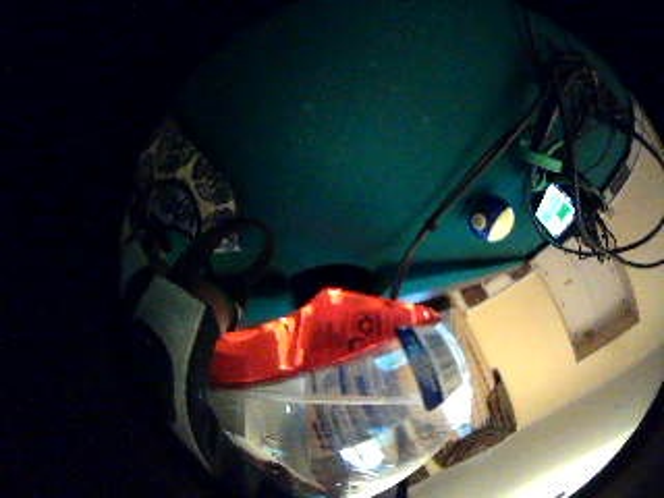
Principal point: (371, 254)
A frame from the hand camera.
Please report the distance between the lens and pixel (308, 167). (Unit: inches) A rough figure will do. Leave out the unit. 3
Now find how far pixel (291, 158) is from pixel (366, 175). (Unit: inches) A rough figure will do. Leave out the unit. 2
Estimate how far from the lens pixel (366, 123) is. (Unit: inches) A rough figure will do. Leave out the unit. 3
Between pixel (366, 175) and pixel (291, 158), which is nearer the lens? pixel (291, 158)
Distance from camera: which is greater, pixel (366, 148) or pixel (499, 206)? pixel (499, 206)
Distance of pixel (357, 258) from the lens, in inches? A rough figure will do. Leave out the unit. 7
